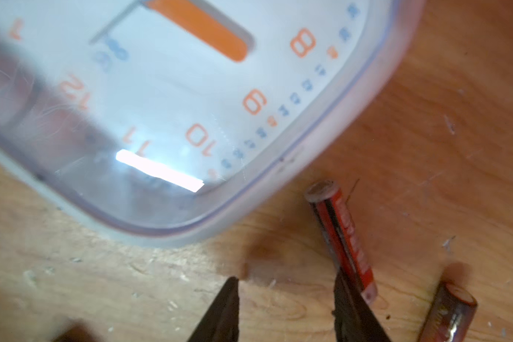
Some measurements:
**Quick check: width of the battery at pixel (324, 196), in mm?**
11mm.

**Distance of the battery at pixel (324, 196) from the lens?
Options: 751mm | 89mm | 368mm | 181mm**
89mm

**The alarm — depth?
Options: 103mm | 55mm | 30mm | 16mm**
55mm

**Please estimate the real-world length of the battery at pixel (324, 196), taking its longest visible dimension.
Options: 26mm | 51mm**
51mm

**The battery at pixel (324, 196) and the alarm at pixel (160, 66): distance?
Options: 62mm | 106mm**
62mm

